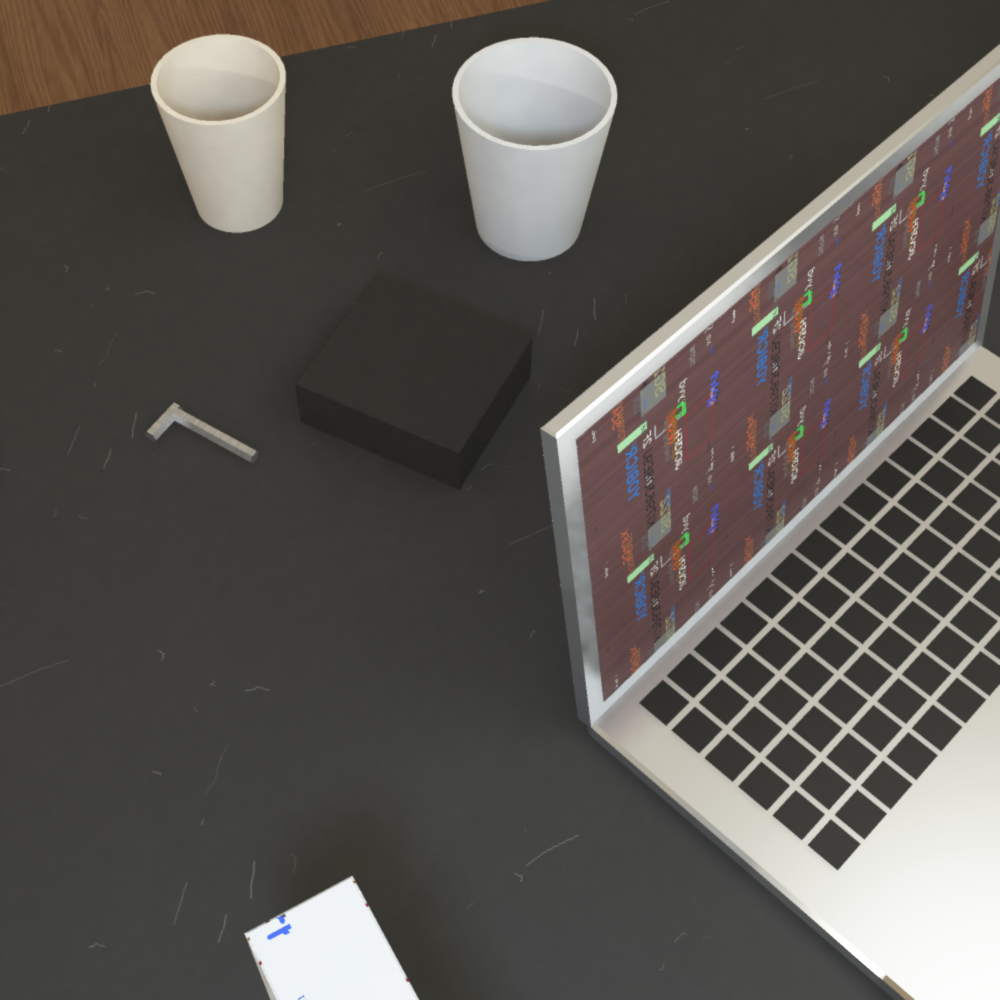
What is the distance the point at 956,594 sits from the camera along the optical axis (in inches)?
27.91

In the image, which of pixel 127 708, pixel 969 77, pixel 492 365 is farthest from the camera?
pixel 492 365

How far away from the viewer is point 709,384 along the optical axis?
23.27 inches

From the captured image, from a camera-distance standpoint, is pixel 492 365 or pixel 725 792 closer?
pixel 725 792

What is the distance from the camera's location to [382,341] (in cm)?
76.2

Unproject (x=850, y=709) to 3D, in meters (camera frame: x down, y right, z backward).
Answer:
(0.094, 0.157, -0.675)

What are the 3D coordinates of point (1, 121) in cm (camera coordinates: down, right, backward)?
(-22.5, -29.6, -89.3)

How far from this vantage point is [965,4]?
96.9cm

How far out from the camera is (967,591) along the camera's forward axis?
2.329 feet

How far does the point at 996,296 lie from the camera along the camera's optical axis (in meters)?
0.83

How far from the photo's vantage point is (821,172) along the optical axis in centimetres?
88.1

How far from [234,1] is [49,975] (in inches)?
70.68

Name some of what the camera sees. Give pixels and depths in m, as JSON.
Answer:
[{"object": "cup", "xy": [532, 110], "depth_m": 0.830}]

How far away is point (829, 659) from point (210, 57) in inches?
17.89

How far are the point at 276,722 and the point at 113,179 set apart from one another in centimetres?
36.3

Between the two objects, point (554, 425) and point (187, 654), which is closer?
point (554, 425)

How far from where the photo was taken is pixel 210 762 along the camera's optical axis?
2.195 feet

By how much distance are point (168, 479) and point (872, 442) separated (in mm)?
352
